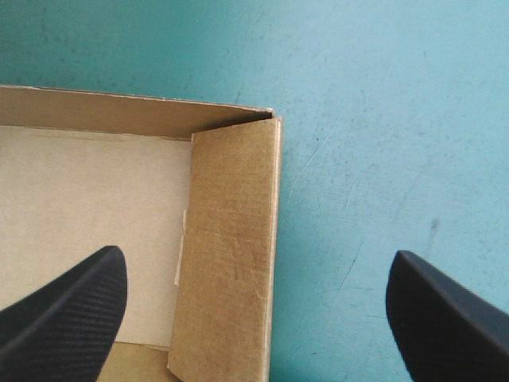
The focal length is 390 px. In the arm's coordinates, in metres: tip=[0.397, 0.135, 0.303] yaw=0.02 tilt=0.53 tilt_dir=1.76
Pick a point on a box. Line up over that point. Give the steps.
Box: pixel (170, 181)
Where the gripper would land: (273, 258)
Offset right in the image ≈ -0.095 m
Offset up in the image ≈ 0.058 m
Image right, in the arm's axes = (cos(yaw), sin(yaw)) = (cos(0.02), sin(0.02)) = (1.000, 0.020)
Image up, in the arm's axes = (-sin(yaw), cos(yaw)) = (-0.020, 1.000)
Move = offset right · image right + offset up · image up = -0.095 · (1.000, 0.020) + 0.058 · (-0.020, 1.000) = (-0.096, 0.056) m
Target = tip + move = (0.397, 0.135) + (-0.096, 0.056) = (0.301, 0.191) m
Length of the move = √((-0.096)² + 0.056²) = 0.111 m
Lined up before moving (within 0.02 m)? 0.111 ≥ 0.02, so no
